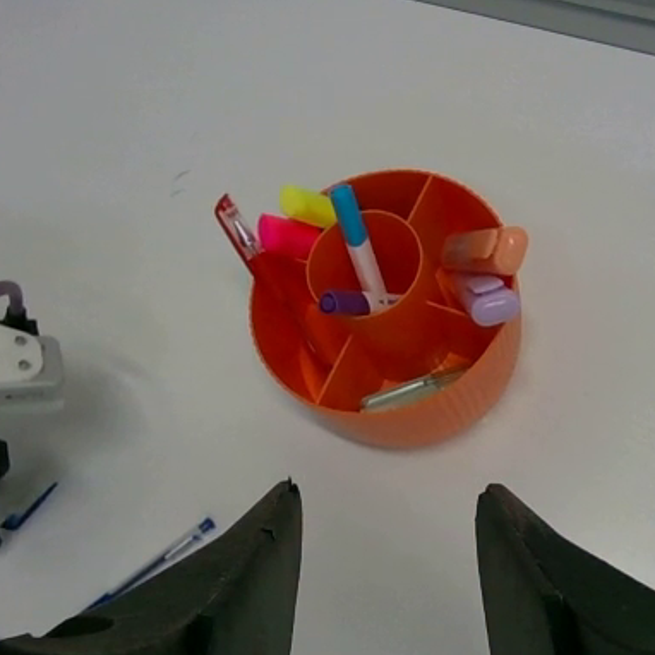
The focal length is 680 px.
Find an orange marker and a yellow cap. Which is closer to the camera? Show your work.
Orange marker: pixel (498, 249), depth ≈ 31.7 cm
Yellow cap: pixel (307, 206), depth ≈ 37.4 cm
Depths: 31.7 < 37.4
Closer: orange marker
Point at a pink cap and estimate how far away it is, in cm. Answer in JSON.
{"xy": [288, 237], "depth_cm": 37.7}
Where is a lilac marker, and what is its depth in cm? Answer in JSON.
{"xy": [357, 304], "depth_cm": 34.1}
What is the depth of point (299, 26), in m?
0.574
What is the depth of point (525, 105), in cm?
49.3
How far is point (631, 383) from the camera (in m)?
0.411
